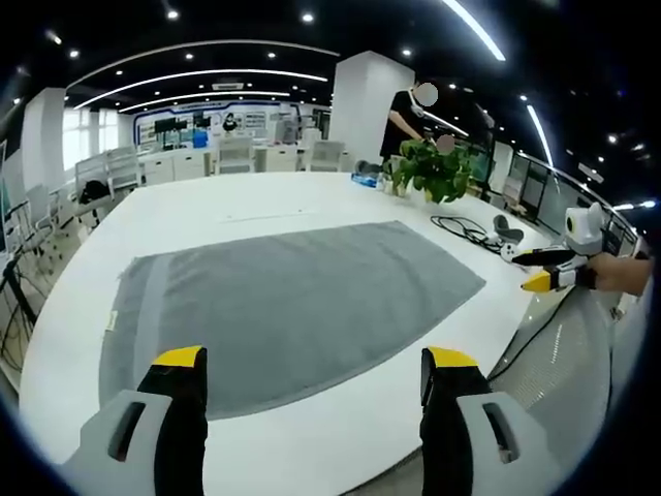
Need the camera-distance difference: the person at pixel 408,114 minus the white table at pixel 206,212. (Unit: inches) Answer in a sentence.
Answer: My estimate is 34.2 inches.
Depth-wise, point 181,196 or the grey towel at pixel 300,305: which comes first? Reply in plain English.
Answer: The grey towel at pixel 300,305, by the look of it.
Camera distance of the potted plant at pixel 434,172, in inches? Answer in a sentence.
Answer: I'd say 27.8 inches.
Distance between the white table at pixel 206,212 and the person at pixel 408,114 please
(Unit: inches) Answer in a sentence.
Answer: I get 66.1 inches.
Which is farther from the spot the photo was taken from, point 324,283 or point 280,401? Answer in a sentence.
Answer: Point 324,283 is the farther one.
Estimate depth: point 259,224. (Unit: inches) Answer in a sentence.
Answer: It's 20.8 inches away.
Can you tell me whether point 438,279 or point 417,428 is closer to the camera? Answer in a sentence.
Answer: Point 417,428 sits closer.
Please report the distance between the lens and point 369,92. (Unit: inches) Tell me briefly.
Answer: Around 106.2 inches.
